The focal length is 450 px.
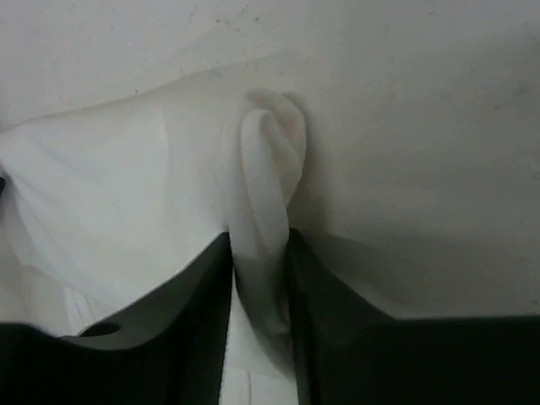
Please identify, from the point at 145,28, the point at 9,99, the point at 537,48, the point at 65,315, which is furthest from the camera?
the point at 65,315

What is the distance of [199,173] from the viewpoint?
0.162m

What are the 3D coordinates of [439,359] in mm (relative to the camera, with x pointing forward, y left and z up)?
(32, -12, -11)

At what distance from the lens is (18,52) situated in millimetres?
280

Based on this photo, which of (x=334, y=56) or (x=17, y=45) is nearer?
(x=334, y=56)

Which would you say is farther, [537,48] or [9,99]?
[9,99]

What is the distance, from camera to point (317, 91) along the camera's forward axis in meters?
0.127

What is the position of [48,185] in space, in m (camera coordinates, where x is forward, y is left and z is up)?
(0.264, 0.129, 0.010)

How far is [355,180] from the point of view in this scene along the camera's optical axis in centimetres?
12.6

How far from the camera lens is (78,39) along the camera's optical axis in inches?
8.61

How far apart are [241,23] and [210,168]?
0.049 meters

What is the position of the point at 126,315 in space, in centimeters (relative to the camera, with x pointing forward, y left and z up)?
(8.3, 2.6, -2.0)

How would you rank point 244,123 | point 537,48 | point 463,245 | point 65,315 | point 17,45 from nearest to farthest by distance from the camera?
point 537,48
point 463,245
point 244,123
point 17,45
point 65,315

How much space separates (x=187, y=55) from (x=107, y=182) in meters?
0.084

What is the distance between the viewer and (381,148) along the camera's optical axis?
11.8 cm

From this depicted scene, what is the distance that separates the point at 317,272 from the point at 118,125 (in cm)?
13.0

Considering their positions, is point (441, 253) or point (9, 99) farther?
point (9, 99)

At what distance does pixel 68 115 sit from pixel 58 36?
4.2cm

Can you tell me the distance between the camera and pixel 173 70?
171 mm

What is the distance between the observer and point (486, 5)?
0.297 feet

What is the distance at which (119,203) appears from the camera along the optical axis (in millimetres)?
215

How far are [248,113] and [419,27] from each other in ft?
0.174

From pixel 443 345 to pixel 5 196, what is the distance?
385 mm
